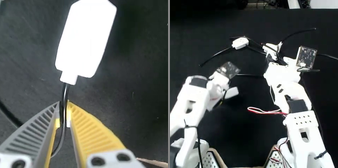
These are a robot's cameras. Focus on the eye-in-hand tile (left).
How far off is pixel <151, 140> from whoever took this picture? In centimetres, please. 18.2cm.
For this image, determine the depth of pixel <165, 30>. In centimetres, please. 14.2cm.
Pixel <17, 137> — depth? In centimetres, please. 8.7cm.
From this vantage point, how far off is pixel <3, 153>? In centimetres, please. 7.4cm.
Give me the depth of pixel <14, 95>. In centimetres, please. 16.0cm.
